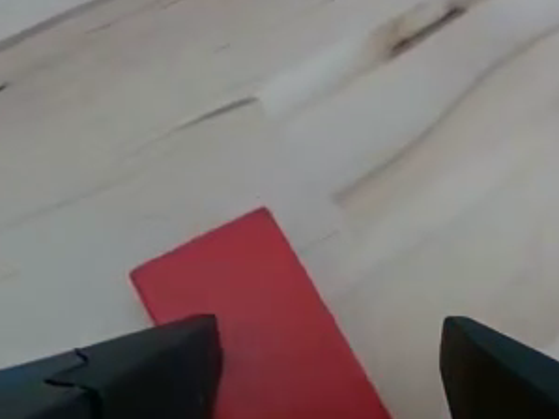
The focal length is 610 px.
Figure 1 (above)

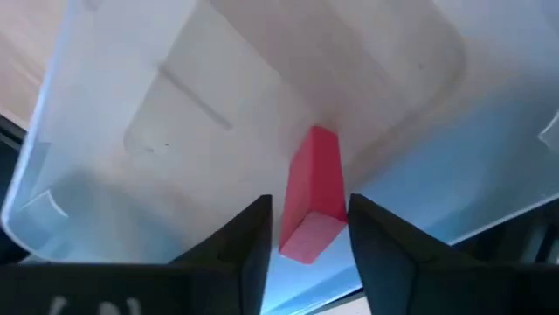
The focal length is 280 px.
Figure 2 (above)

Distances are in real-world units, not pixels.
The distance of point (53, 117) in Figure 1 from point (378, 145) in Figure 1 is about 6.6 cm.
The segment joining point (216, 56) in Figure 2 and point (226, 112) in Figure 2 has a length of 3.0 cm.
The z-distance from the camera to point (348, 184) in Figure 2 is 17.4 cm.
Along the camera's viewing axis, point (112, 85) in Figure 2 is 15.7 cm out.
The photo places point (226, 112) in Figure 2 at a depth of 15.5 cm.
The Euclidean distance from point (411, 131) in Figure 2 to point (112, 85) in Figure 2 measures 16.3 cm.
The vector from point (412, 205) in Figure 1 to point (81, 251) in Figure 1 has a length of 6.5 cm.
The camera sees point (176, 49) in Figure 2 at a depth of 13.9 cm.
